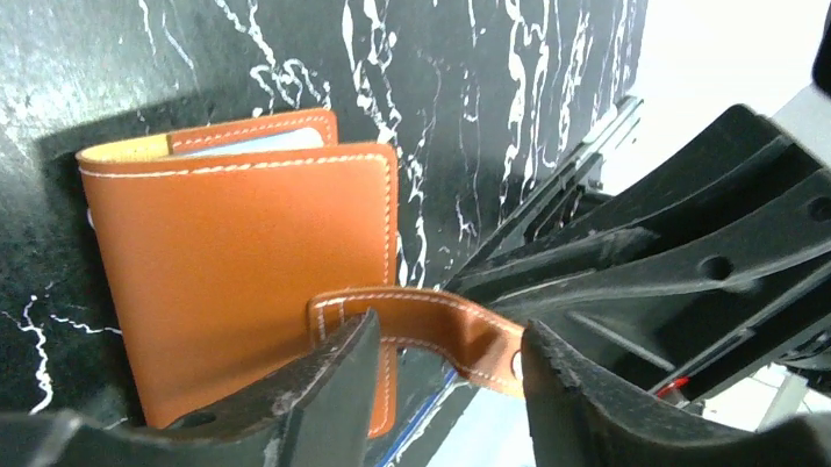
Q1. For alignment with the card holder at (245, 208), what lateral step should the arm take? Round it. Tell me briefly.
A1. Around 5 cm to the left.

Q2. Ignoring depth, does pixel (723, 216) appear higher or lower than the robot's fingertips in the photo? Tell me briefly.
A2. In the photo, pixel (723, 216) appears higher than the robot's fingertips.

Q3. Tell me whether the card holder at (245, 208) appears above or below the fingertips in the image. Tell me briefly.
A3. The card holder at (245, 208) appears above the fingertips in the image.

